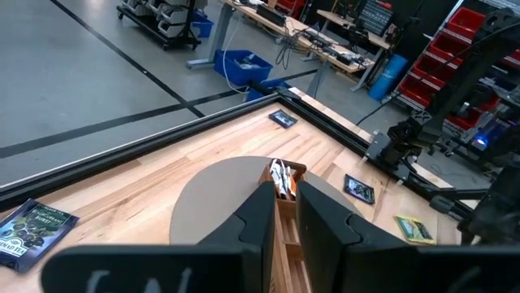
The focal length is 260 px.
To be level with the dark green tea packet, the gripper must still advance 15.8 cm.
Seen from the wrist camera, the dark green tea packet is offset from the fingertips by 27.7 cm to the left.
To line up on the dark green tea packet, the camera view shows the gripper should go down.
